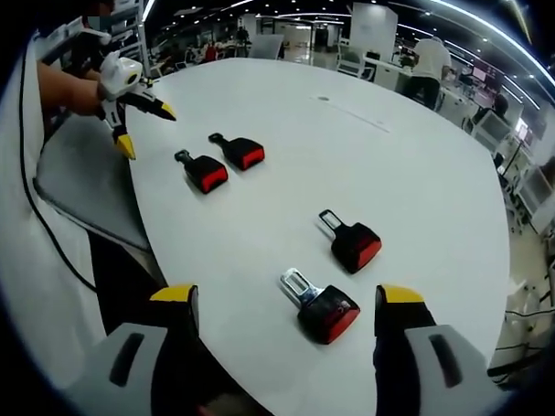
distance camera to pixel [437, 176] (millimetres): 362
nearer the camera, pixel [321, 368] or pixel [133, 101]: pixel [321, 368]
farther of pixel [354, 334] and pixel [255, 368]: pixel [354, 334]
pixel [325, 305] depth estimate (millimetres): 167
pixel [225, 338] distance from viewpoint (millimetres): 164
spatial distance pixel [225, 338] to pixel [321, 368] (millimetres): 105
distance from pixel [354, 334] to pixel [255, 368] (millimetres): 111
